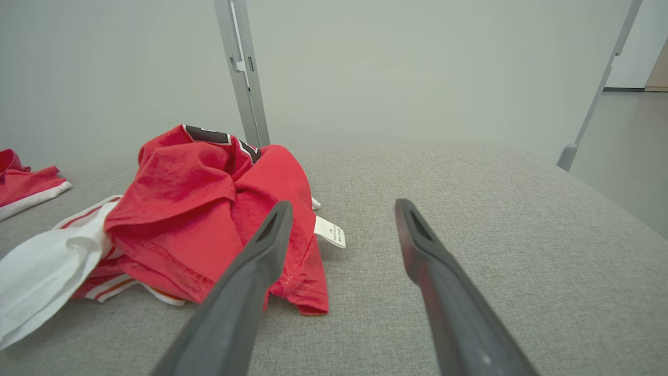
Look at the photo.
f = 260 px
The camera sees the spot at x=478, y=18 at a depth of 624 mm.
From the viewpoint of this photo, the spot at x=158, y=262 is 197 mm away.
The distance from the camera to the spot at x=59, y=193 is 359 mm.
